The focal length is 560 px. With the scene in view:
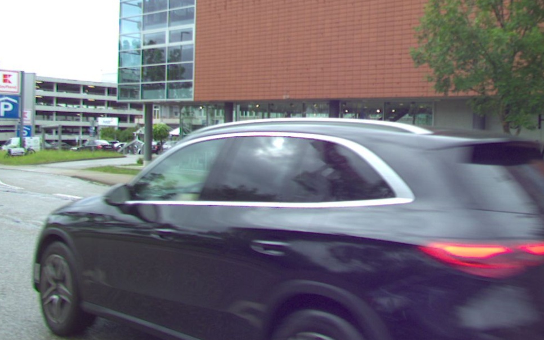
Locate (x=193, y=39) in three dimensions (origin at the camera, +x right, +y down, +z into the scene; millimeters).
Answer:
(-4371, -7185, 32093)

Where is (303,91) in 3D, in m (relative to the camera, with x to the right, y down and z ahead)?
(1.55, -3.68, 26.80)

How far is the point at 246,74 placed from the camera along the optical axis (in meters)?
29.4

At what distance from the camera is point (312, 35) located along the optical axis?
2630 cm

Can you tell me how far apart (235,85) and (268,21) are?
148 inches

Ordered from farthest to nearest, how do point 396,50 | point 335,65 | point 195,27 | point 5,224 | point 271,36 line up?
point 195,27 → point 271,36 → point 335,65 → point 396,50 → point 5,224

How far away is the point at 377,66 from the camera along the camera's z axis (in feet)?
78.5

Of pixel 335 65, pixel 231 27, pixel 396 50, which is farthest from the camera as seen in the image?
pixel 231 27

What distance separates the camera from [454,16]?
44.2 feet

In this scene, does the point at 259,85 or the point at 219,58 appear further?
the point at 219,58

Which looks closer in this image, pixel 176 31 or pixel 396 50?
pixel 396 50

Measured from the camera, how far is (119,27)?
121 feet

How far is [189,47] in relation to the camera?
32355mm

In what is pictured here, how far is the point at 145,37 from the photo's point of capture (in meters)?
35.2

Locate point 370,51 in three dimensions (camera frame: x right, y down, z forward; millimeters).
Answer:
(4361, -5075, 24137)

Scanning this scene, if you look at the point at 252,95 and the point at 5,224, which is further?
the point at 252,95

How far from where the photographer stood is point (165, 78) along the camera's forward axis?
33.7 m

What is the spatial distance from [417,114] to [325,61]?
23794 mm

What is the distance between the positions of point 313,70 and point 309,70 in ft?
0.78

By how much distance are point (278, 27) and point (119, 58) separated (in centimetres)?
1361

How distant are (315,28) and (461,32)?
1350cm

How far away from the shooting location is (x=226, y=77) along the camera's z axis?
30.4m

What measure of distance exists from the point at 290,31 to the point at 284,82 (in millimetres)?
2435
